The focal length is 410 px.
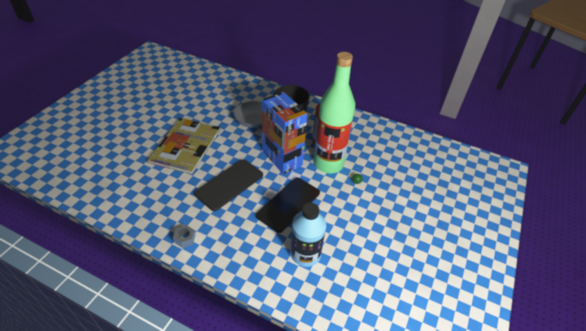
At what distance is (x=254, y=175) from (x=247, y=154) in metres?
0.084

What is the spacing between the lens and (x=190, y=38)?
8.569ft

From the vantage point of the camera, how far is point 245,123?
1.072m

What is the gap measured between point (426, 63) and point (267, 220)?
2011 millimetres

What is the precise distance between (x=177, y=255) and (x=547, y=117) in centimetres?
215.6

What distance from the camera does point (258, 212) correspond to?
35.43 inches

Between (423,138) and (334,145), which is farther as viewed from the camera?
(423,138)

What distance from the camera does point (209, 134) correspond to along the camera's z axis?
3.500 ft

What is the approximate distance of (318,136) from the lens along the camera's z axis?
3.102ft

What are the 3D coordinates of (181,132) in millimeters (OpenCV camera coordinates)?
(-290, -87, 1070)

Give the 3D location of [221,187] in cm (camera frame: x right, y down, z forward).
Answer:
(-16.5, 5.0, 94.6)

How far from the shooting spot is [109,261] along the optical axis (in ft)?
4.908

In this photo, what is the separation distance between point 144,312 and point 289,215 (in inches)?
25.01

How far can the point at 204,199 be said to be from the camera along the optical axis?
919mm

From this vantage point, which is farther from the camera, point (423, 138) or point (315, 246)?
point (423, 138)

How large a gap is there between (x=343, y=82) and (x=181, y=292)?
0.977 meters

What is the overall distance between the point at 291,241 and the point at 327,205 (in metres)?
0.166

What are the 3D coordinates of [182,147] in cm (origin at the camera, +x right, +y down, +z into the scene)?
(-27.6, -4.4, 102.9)

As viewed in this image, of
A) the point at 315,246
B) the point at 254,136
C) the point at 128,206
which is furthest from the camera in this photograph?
the point at 254,136

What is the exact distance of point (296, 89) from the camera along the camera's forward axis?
1076 mm

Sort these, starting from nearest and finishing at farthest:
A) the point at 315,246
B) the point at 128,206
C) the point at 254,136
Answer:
the point at 315,246 < the point at 128,206 < the point at 254,136

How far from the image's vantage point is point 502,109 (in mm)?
2239
